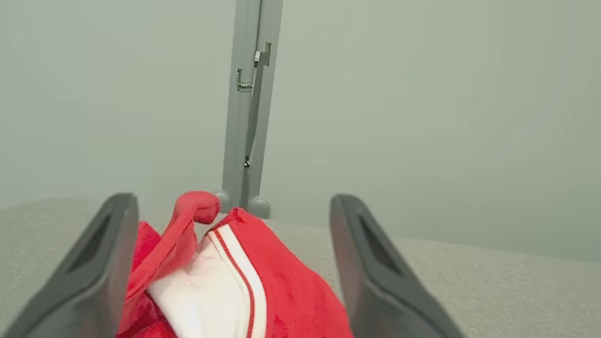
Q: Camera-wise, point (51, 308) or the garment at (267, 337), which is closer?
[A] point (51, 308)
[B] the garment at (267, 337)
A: A
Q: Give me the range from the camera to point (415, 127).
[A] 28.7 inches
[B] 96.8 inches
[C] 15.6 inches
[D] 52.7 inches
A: A
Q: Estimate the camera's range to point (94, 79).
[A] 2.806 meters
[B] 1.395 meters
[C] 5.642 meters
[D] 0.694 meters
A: D
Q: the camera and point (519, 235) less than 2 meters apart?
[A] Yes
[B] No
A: A
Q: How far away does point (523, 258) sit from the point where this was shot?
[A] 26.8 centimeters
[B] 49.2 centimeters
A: B
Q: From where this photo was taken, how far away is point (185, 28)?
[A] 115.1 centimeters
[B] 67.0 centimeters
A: B
